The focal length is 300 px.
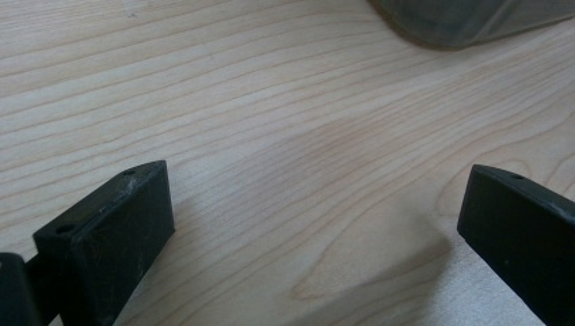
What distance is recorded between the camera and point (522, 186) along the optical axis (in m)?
0.068

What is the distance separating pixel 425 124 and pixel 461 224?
1.82 inches

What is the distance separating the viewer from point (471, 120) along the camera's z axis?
12.2cm

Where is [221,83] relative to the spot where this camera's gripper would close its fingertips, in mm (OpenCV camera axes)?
(-37, -41, 10)

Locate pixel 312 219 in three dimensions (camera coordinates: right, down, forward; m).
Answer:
(0.008, 0.019, 0.100)

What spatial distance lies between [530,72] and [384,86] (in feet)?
0.238

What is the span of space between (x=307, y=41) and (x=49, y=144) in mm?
112

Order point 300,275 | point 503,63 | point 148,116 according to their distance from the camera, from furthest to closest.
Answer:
point 503,63 > point 148,116 > point 300,275

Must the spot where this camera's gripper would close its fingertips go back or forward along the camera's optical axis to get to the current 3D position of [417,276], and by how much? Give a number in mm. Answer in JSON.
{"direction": "back", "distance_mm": 20}

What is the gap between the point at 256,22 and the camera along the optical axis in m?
0.140

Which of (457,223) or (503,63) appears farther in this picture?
(503,63)

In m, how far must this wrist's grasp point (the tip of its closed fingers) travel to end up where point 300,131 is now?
0.021

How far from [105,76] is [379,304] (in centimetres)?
13.4

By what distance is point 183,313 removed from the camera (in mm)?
86

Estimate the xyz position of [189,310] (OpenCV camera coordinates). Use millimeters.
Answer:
(-29, 43, 87)

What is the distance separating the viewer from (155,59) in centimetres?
12.6

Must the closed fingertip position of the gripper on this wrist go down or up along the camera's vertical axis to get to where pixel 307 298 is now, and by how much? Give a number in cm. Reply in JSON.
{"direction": "down", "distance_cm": 3.4}

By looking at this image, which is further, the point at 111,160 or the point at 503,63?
the point at 503,63

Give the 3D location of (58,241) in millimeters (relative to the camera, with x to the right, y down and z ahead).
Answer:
(-40, 14, 52)

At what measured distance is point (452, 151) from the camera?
0.115 meters

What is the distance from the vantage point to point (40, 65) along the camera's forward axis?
0.121m

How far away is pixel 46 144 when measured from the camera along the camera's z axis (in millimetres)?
107

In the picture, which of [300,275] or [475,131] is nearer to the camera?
[300,275]

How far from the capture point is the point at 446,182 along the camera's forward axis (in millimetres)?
109

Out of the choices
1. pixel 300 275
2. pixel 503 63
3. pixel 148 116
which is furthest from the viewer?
pixel 503 63

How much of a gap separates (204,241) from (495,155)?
11.5cm

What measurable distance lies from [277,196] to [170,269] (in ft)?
0.135
